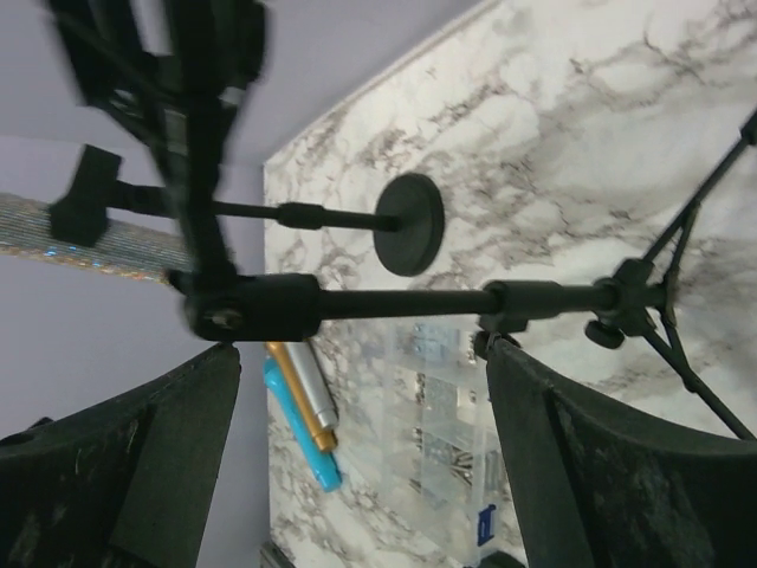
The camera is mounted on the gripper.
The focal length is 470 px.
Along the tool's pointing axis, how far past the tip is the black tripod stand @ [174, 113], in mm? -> ~9 millimetres.
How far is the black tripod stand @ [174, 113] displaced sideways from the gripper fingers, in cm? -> Left: 3.7 centimetres.
